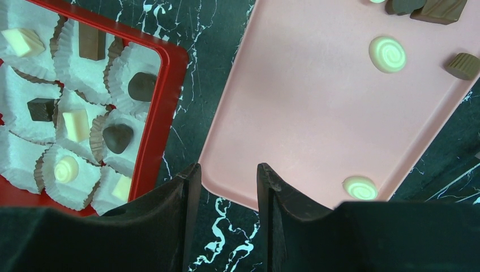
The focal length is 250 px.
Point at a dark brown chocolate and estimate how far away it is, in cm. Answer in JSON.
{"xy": [440, 11], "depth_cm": 21.1}
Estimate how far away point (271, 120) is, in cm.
27.5
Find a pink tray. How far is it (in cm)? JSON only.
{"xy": [330, 119], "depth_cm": 26.7}
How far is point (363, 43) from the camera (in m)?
0.24
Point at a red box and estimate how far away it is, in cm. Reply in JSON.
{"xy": [15, 196], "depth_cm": 31.3}
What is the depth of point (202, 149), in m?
0.29
